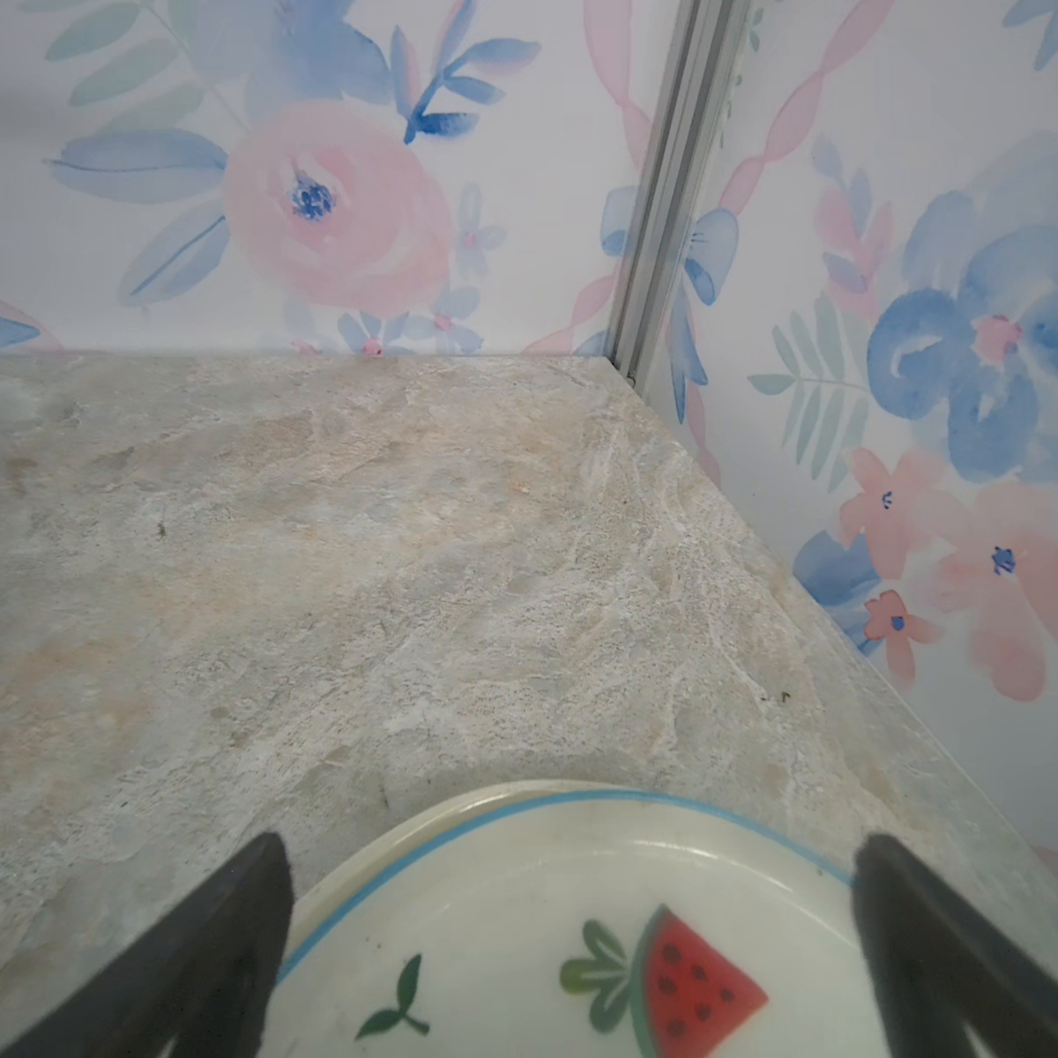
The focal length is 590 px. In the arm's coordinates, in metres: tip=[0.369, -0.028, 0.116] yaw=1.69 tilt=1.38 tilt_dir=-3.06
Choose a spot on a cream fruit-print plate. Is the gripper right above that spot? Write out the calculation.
Cream fruit-print plate: at (558, 916)
Going straight down, the gripper lands at: (505, 1036)
Error right in the image ≈ 0.012 m
Error up in the image ≈ 0.026 m
Image right, in the arm's axes = (cos(yaw), sin(yaw)) = (cos(1.69), sin(1.69)) = (-0.119, 0.993)
Image up, in the arm's axes = (-sin(yaw), cos(yaw)) = (-0.993, -0.119)
Move = error right × image right + error up × image up = 0.012 × (-0.119, 0.993) + 0.026 × (-0.993, -0.119) = (-0.027, 0.009) m
New position = tip + move = (0.369, -0.028) + (-0.027, 0.009) = (0.342, -0.019) m
Length of the move = √((-0.027)² + 0.009²) = 0.028 m
Lined up (within 0.02 m)? 0.028 ≥ 0.02, so no
